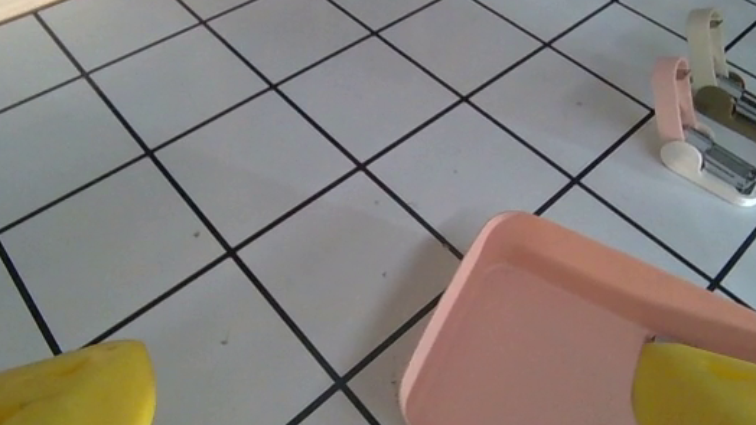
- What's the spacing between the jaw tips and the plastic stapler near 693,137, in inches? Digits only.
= 13.9
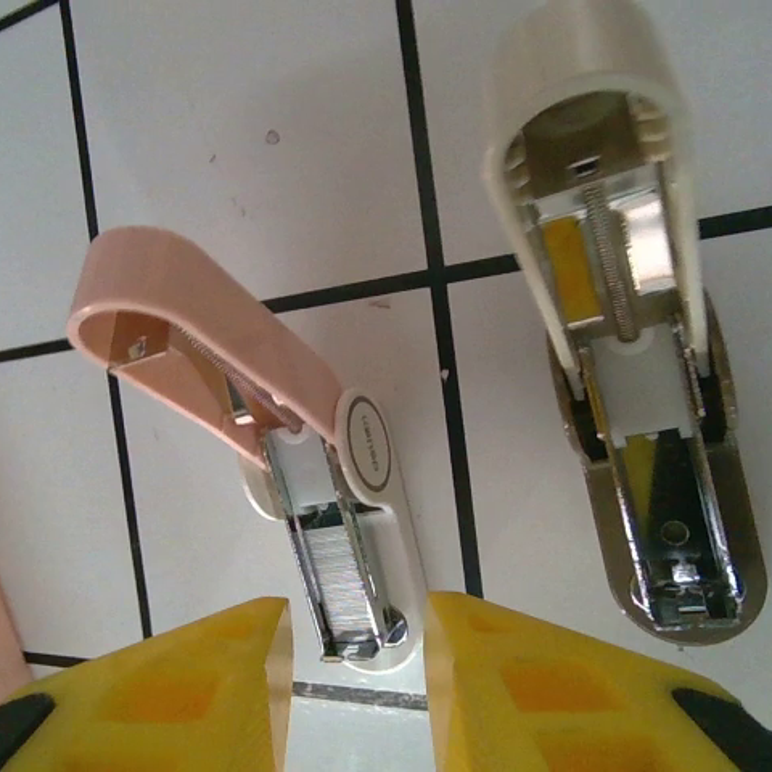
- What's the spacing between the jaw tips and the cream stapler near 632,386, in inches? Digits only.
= 2.4
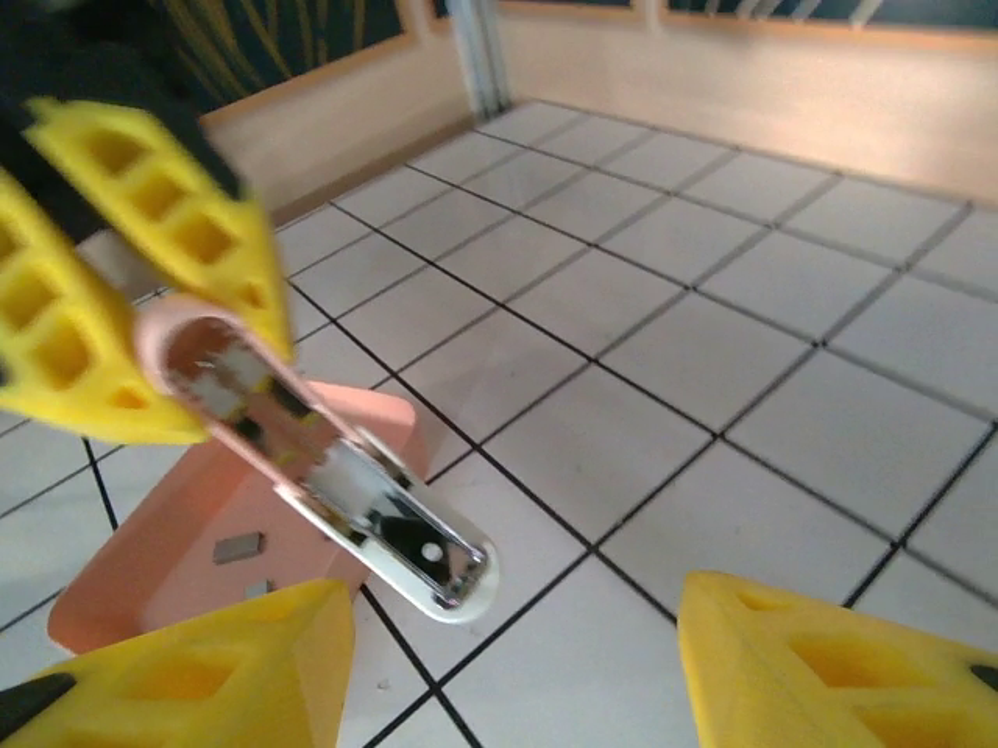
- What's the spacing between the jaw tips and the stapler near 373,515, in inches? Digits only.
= 3.2
